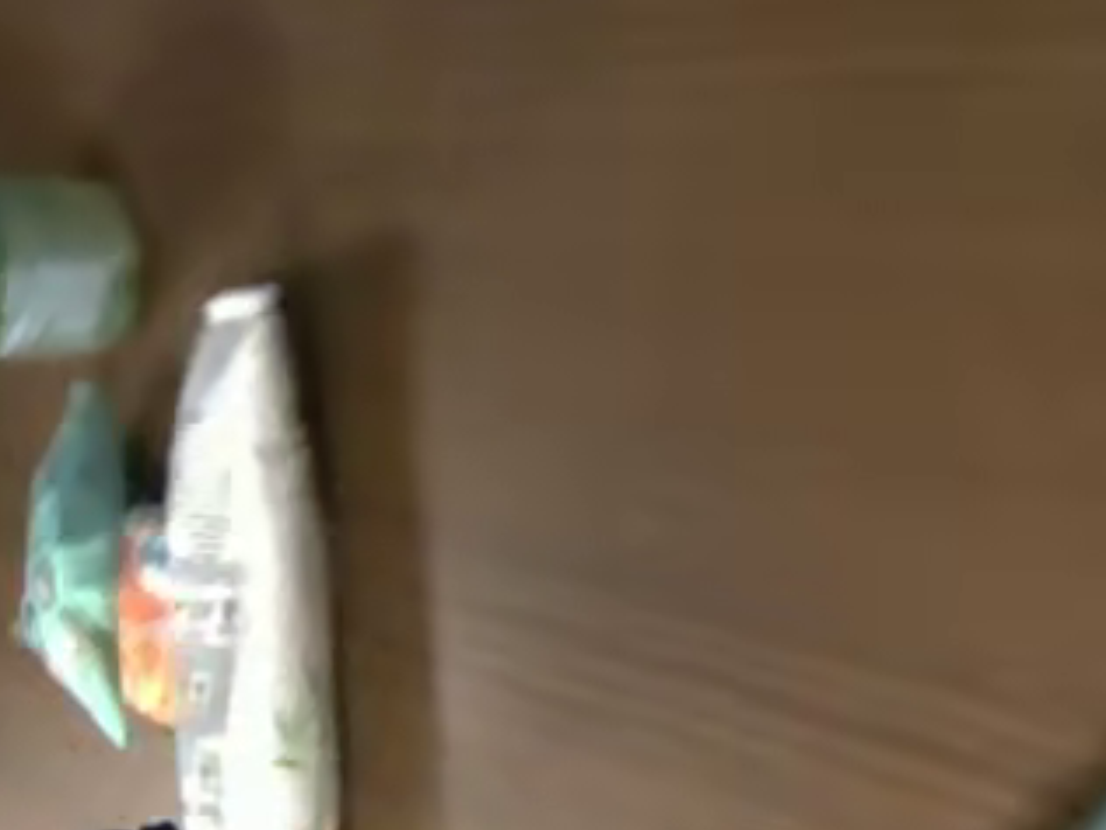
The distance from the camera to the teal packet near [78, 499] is 40.4 centimetres.
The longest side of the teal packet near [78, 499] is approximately 11.1 centimetres.
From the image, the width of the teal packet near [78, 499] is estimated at 3.1 centimetres.
